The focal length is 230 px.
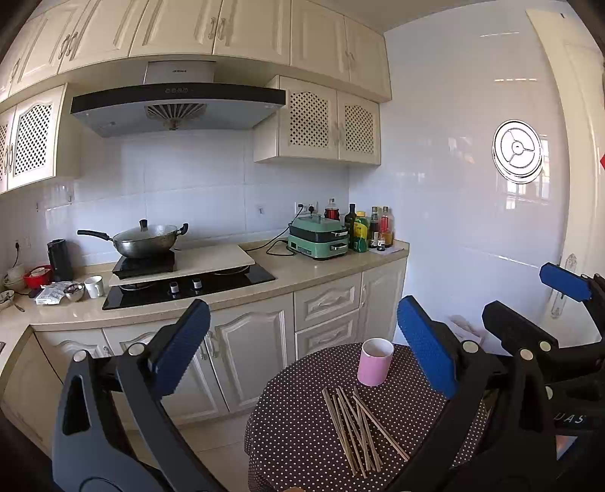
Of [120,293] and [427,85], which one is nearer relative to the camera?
[120,293]

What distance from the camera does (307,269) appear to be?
3.605 ft

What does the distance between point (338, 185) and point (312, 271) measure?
85.1cm

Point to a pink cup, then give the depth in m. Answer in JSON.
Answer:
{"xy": [375, 361], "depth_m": 0.472}

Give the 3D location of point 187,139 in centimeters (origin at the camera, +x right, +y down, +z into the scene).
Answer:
(-64.5, -52.5, 110.2)

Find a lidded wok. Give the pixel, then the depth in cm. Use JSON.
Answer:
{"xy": [147, 240], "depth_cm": 77.8}

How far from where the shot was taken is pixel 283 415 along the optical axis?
414mm

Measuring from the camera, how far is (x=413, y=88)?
1.110 meters

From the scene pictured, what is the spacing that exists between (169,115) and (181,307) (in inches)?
31.71

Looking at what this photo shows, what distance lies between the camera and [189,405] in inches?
30.61

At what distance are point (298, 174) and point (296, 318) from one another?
0.926 m

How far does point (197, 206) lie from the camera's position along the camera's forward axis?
3.960 feet

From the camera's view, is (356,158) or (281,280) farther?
(356,158)

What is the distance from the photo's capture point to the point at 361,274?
1162 mm

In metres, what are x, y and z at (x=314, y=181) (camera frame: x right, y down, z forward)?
(0.071, -0.362, 1.584)

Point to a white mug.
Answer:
[94, 286]

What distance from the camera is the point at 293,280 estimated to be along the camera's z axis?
0.983 m

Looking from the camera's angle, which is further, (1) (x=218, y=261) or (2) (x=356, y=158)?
(2) (x=356, y=158)

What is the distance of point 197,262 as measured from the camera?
0.945 metres

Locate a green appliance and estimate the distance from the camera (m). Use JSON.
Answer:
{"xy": [317, 240], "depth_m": 1.177}

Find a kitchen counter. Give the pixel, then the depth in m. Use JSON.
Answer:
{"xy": [302, 276], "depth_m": 1.022}

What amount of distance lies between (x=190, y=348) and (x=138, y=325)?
0.813m

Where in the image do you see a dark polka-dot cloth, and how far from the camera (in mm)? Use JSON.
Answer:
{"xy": [287, 427], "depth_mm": 377}
